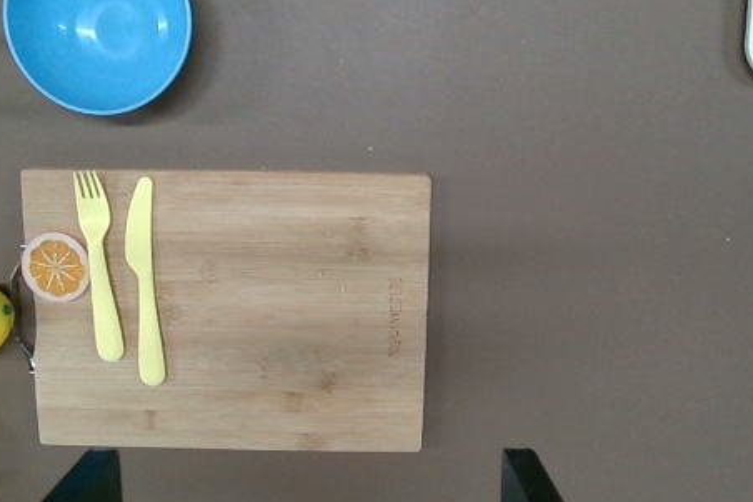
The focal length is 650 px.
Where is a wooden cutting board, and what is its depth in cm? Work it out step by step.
Position in the image: (294, 274)
Opposite edges: (35, 306), (425, 313)
Size in pixels = √((425 − 35)² + (313 − 306)²) = 390 px
Physical size ≈ 32.7 cm
Distance = focal length × physical size / size in pixels = 650 × 32.7 / 390 = 54.5 cm
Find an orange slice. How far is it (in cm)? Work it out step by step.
Position in the image: (54, 257)
Opposite edges: (55, 232), (55, 301)
Size in pixels = 301 − 232 = 69 px
Physical size ≈ 5.8 cm
Distance = focal length × physical size / size in pixels = 650 × 5.8 / 69 = 54.6 cm
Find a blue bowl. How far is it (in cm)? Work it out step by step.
Position in the image: (99, 19)
Opposite edges: (4, 17), (190, 17)
Size in pixels = 190 − 4 = 186 px
Physical size ≈ 13.3 cm
Distance = focal length × physical size / size in pixels = 650 × 13.3 / 186 = 46.5 cm
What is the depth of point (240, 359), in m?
0.55
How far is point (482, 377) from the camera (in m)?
0.56
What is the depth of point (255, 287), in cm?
53.6
